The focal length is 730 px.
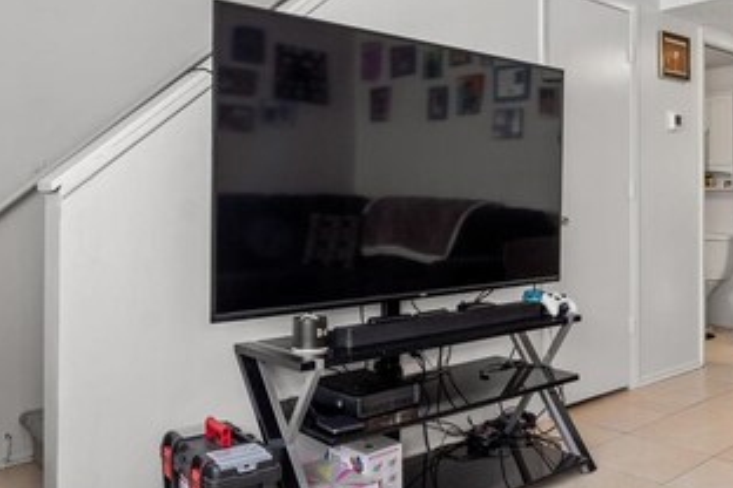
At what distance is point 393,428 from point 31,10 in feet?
6.85

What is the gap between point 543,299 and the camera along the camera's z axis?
8.46ft

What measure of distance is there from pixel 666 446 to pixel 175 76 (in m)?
2.59

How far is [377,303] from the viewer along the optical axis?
2.37m

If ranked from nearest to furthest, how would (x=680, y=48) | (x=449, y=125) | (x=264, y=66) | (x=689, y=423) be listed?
(x=264, y=66), (x=449, y=125), (x=689, y=423), (x=680, y=48)

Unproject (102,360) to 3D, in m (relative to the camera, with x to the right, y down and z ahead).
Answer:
(-0.73, 0.32, 2.13)

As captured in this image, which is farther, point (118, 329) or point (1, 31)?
point (1, 31)

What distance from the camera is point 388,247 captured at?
2.32 meters

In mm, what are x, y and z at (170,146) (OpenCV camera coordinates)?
(-572, -291, 2222)

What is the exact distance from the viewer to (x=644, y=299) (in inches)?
151

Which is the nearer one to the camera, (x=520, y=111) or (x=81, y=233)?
(x=81, y=233)

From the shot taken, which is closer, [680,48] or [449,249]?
[449,249]

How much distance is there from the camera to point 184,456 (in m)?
2.08

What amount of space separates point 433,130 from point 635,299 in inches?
75.7

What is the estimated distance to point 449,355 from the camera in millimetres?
2915

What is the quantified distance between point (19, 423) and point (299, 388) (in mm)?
1183

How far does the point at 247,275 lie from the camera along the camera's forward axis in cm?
204

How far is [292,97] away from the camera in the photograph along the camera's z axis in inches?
81.6

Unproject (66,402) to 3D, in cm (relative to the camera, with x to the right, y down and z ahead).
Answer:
(-80, 43, 208)

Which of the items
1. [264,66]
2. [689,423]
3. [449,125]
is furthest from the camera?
[689,423]

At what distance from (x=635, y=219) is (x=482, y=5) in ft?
4.74

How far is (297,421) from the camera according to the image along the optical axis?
2.07 meters

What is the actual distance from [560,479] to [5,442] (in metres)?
2.08
